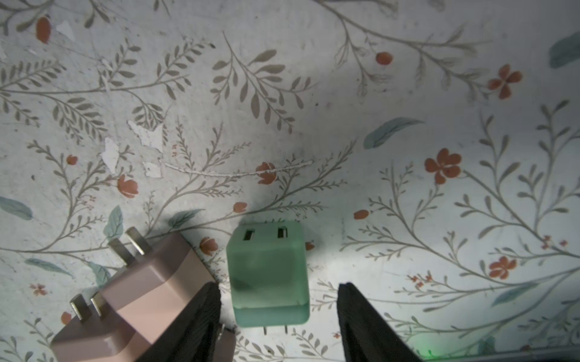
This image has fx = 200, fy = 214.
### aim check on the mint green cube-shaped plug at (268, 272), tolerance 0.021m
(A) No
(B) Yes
(B)

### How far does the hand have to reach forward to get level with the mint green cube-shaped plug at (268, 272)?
0.7cm

